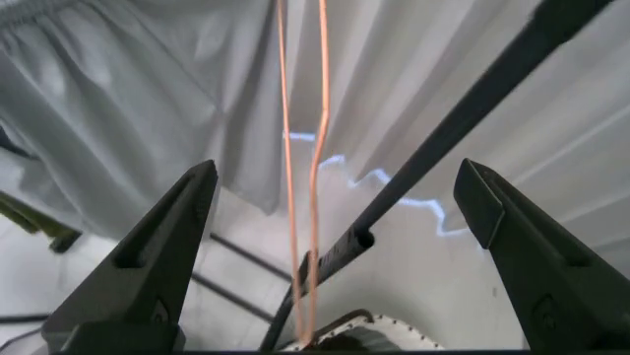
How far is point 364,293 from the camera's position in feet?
3.699

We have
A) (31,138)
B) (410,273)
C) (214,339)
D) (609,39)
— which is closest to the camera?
(31,138)

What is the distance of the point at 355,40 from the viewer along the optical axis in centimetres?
85.2

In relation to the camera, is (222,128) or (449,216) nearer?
(222,128)

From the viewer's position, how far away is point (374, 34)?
791mm

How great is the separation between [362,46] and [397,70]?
11.5 cm

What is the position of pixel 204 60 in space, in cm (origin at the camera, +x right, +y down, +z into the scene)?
(-13.2, -13.9, 38.5)

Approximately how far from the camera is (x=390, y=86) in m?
0.908

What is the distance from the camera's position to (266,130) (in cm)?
54.0

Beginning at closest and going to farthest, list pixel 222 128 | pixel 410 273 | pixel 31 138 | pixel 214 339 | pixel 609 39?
pixel 31 138, pixel 222 128, pixel 609 39, pixel 214 339, pixel 410 273

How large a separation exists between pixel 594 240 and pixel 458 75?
2.402ft

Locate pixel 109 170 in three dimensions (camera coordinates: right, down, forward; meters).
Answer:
(-0.306, -0.007, 0.474)

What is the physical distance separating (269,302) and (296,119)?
69.1 cm

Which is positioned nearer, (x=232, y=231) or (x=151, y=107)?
(x=151, y=107)

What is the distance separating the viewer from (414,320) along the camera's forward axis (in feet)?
3.674

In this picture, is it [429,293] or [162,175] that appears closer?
[162,175]

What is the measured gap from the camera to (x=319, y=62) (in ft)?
3.294

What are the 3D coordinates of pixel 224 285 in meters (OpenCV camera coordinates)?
(-0.289, 0.363, 1.039)

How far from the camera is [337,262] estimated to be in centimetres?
50.2

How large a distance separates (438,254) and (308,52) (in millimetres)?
917

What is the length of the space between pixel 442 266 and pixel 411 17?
93.6 cm

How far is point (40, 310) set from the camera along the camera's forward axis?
89.7 cm

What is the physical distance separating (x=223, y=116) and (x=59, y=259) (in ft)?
2.923
